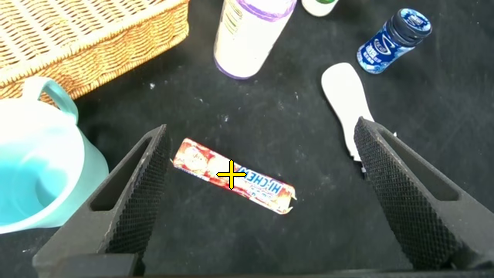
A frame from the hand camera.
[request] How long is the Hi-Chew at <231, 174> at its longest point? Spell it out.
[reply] thirteen centimetres
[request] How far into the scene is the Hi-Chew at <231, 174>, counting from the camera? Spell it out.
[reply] twenty-five centimetres
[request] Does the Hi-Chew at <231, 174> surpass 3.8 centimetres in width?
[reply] no
